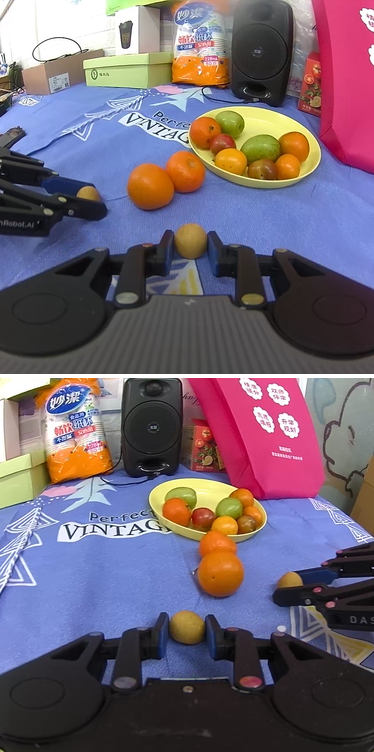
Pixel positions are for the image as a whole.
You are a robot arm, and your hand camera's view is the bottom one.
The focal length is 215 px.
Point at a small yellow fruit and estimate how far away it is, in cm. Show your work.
Position in the image: (187, 627)
Endpoints: (187, 610), (187, 644)
Size in pixels = 644 − 610 = 34 px
Actual size ≈ 2.4 cm
Distance = focal length × actual size / size in pixels = 215 × 2.4 / 34 = 15.2 cm
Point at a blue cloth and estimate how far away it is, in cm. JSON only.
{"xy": [93, 579], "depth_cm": 19.7}
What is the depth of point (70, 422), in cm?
32.8
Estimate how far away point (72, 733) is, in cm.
3.6
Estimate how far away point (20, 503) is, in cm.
31.5
